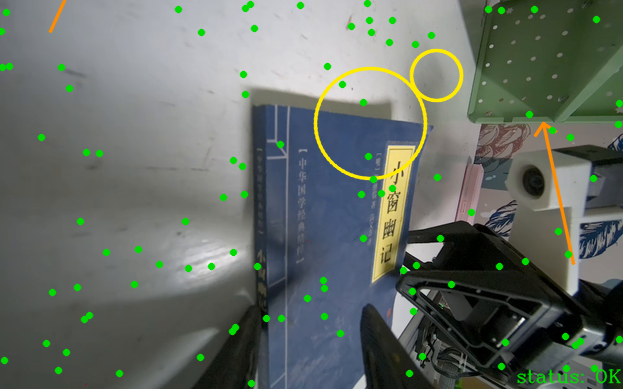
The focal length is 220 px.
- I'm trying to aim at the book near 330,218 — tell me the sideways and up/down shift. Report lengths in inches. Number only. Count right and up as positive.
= [+0.4, +1.0]
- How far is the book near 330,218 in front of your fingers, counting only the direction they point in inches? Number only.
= 1.2
